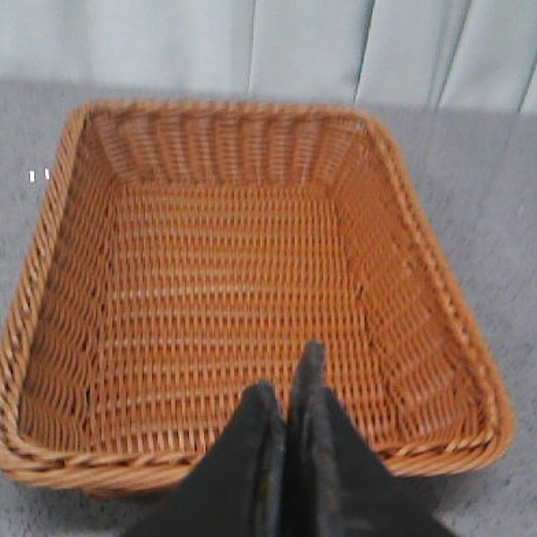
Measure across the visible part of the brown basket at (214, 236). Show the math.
True size ≈ 24.1 cm
Edge pixels: (14, 297), (462, 297)
Size in pixels = 462 - 14 = 448 px
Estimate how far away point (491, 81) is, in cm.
72.6
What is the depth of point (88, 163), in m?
0.485
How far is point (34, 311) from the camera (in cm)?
33.9
